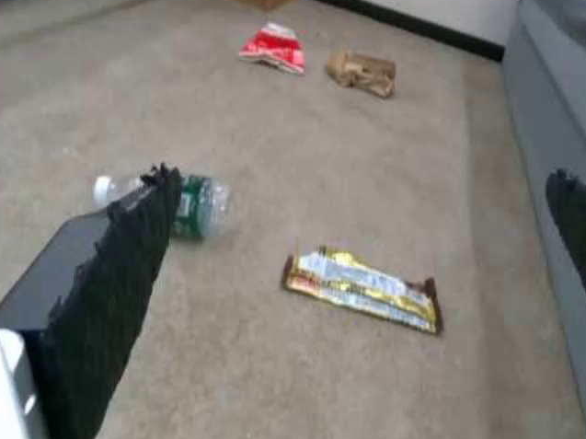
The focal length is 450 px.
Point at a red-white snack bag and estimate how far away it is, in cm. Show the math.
Pixel: (277, 48)
Endpoints: (251, 39), (303, 53)
Size in pixels = √((303 - 251)² + (53 - 39)²) = 54 px
True size ≈ 13.7 cm
Distance = focal length × true size / size in pixels = 450 × 13.7 / 54 = 114.2 cm
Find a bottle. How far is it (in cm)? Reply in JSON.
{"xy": [200, 218], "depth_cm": 57.3}
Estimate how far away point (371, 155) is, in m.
0.90
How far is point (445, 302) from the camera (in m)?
0.62
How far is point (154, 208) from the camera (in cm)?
10.5
